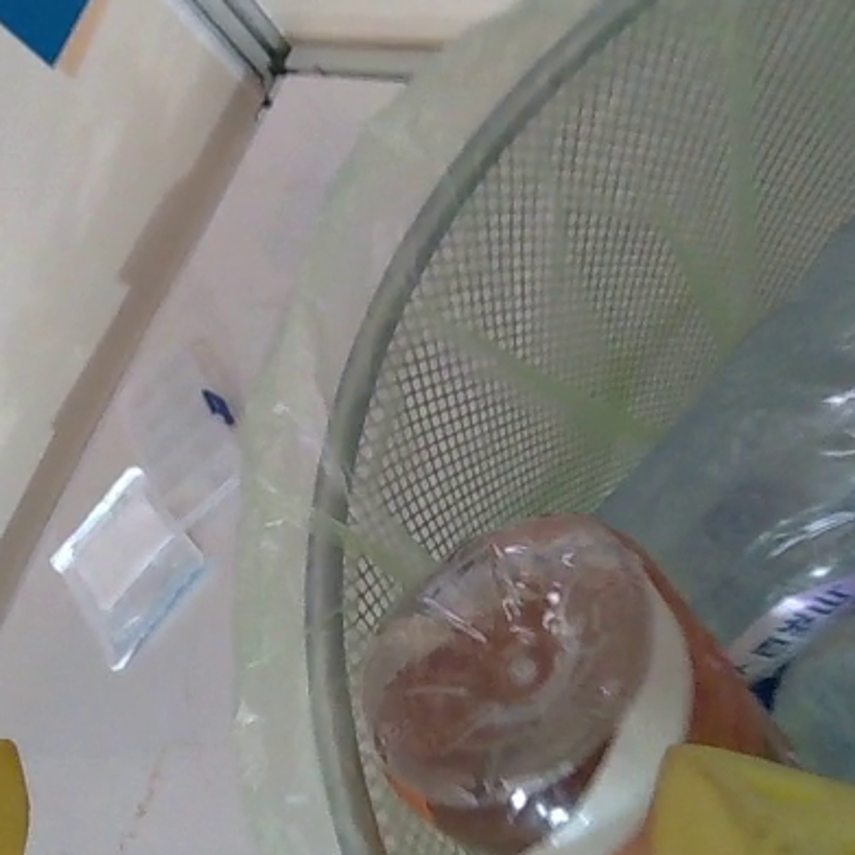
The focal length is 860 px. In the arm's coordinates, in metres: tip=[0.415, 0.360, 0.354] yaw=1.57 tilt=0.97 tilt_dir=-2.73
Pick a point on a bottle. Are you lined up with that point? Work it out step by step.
Bottle: at (534, 678)
Going straight down, the gripper lands at: (491, 798)
Error right in the picture ≈ 0.007 m
Error up in the picture ≈ 0.017 m
Picture right, in the arm's axes = (cos(yaw), sin(yaw)) = (cos(1.57), sin(1.57)) = (0.001, 1.000)
Picture up, in the arm's axes = (-sin(yaw), cos(yaw)) = (-1.000, 0.001)
Move = error right × picture right + error up × picture up = 0.007 × (0.001, 1.000) + 0.017 × (-1.000, 0.001) = (-0.017, 0.007) m
Target = tip + move = (0.415, 0.360) + (-0.017, 0.007) = (0.398, 0.367) m
Length of the move = √((-0.017)² + 0.007²) = 0.018 m
Lined up (within 0.02 m)? 0.018 < 0.02, so yes
